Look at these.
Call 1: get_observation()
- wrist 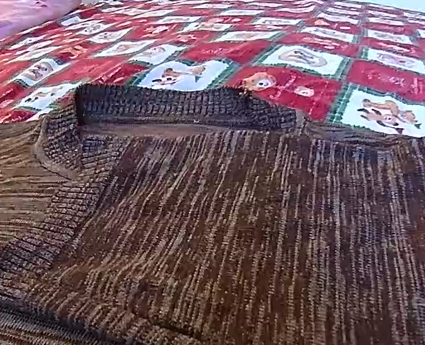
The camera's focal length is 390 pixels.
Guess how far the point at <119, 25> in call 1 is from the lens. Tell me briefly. 75.6 cm.
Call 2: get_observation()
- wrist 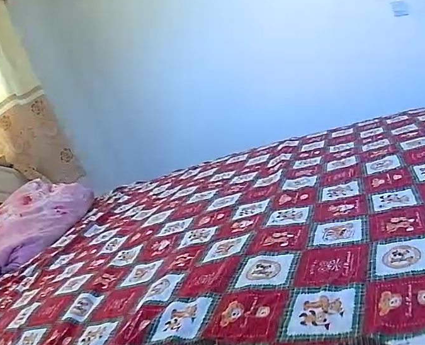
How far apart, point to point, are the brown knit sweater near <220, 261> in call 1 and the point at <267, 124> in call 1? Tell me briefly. ~12.7 cm
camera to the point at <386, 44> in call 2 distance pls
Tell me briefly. 198.3 cm from the camera.
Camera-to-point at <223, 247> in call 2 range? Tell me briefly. Close to 65.6 cm.
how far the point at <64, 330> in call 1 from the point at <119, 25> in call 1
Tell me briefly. Around 74.3 cm, point to point.
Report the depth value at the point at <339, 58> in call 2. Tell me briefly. I'd estimate 209.4 cm.
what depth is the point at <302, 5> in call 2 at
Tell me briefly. 207.8 cm.
